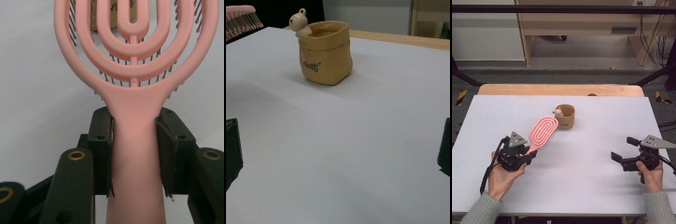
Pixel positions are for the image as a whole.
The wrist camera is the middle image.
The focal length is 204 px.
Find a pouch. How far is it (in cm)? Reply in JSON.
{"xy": [326, 51], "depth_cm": 27.9}
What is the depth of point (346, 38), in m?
0.28
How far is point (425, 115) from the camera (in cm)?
22.8
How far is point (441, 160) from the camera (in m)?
0.09
